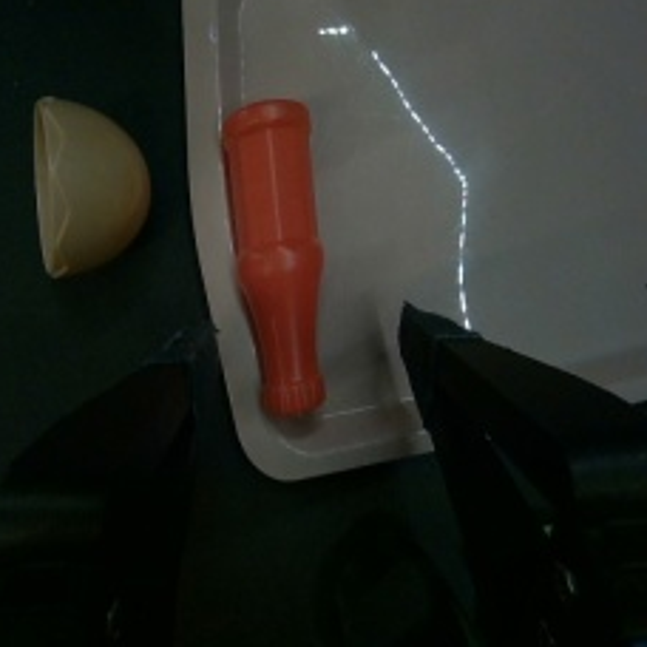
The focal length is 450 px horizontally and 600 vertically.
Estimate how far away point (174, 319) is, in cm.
16.6
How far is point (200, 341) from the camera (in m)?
0.126
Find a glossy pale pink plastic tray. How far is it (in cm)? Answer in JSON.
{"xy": [478, 95], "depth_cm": 17.2}
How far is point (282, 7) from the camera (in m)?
0.172
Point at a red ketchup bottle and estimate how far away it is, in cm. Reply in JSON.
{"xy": [279, 256], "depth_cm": 14.5}
